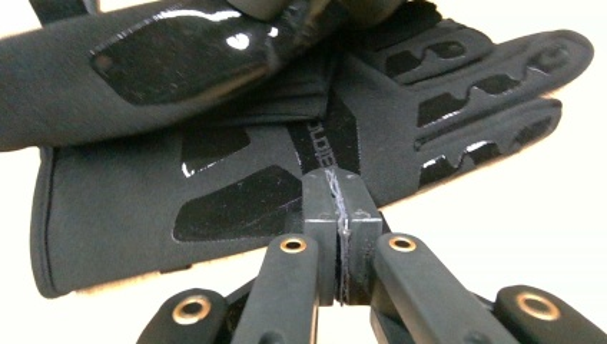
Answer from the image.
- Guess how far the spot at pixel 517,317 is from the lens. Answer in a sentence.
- The scene depth at the spot at pixel 517,317 is 0.048 meters.
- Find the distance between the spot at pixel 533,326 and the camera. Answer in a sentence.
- The distance between the camera and the spot at pixel 533,326 comes out to 0.046 meters.
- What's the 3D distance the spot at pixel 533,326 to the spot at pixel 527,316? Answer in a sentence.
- Going straight from the spot at pixel 533,326 to the spot at pixel 527,316 covers 0.002 meters.
